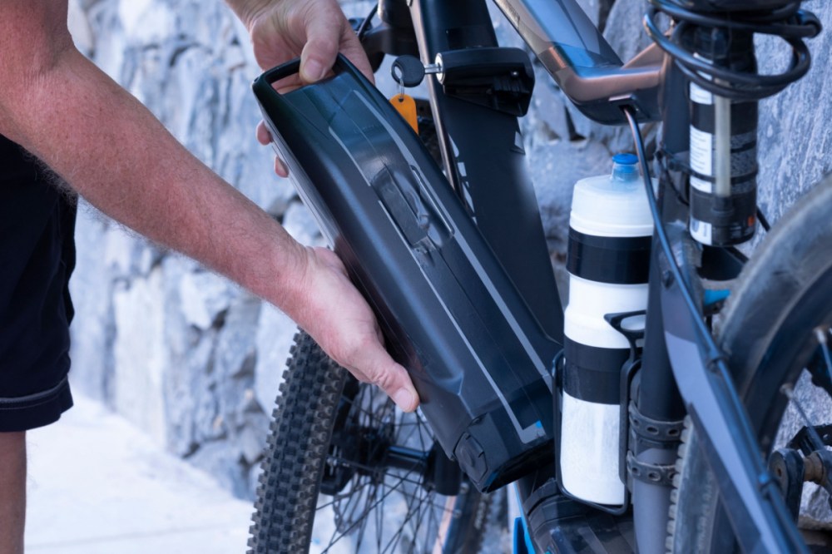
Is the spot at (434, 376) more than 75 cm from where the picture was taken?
yes

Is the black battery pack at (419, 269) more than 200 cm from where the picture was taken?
no

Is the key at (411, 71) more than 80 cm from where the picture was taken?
yes

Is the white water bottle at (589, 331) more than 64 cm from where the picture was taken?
yes

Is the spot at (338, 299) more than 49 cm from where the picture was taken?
yes

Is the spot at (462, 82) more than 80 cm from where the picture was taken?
yes

